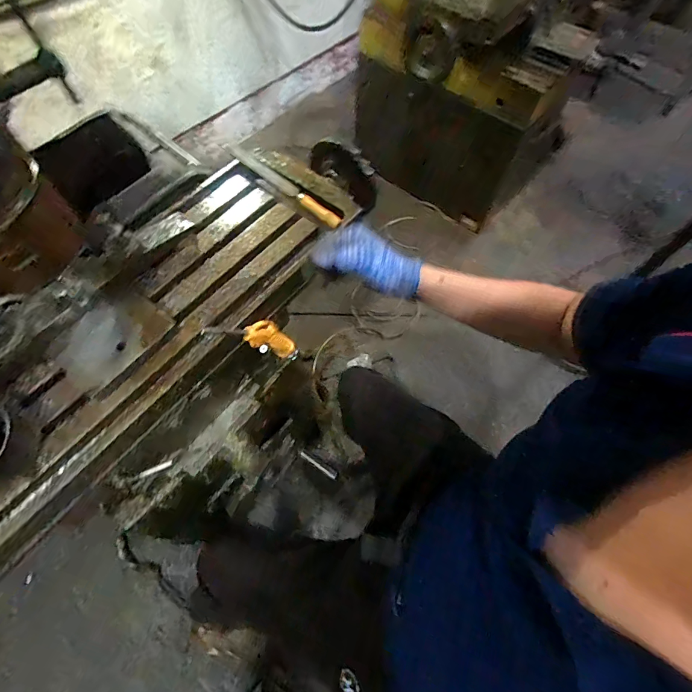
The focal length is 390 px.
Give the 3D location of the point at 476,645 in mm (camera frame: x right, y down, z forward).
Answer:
(125, 286, 372)

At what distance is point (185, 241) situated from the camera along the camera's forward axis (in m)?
0.593

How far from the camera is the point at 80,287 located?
1.618ft

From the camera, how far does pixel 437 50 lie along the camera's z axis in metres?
1.131

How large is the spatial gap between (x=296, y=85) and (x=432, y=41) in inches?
47.21

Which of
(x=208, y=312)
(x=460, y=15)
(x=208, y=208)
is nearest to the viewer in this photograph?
(x=208, y=312)

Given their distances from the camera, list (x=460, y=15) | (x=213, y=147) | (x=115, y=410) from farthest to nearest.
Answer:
1. (x=213, y=147)
2. (x=460, y=15)
3. (x=115, y=410)

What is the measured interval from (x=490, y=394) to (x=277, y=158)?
1.115 metres

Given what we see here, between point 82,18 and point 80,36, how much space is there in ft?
0.202

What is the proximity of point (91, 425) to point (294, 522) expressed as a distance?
0.870m

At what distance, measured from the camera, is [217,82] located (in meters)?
1.714

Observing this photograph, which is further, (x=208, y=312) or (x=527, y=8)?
(x=527, y=8)

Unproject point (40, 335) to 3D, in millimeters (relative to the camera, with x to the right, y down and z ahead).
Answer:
(-369, -13, 470)

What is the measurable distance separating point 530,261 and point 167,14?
1.806 metres

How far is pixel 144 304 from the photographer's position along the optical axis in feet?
1.735

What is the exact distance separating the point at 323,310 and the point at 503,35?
997 mm

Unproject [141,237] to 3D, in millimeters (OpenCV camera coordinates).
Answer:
(-284, -151, 542)

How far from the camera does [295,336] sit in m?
1.527

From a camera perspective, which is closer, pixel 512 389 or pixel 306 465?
pixel 306 465

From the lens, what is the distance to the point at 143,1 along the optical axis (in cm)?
131.7

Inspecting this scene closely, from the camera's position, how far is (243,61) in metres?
1.697

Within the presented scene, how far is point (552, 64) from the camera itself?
128.6cm
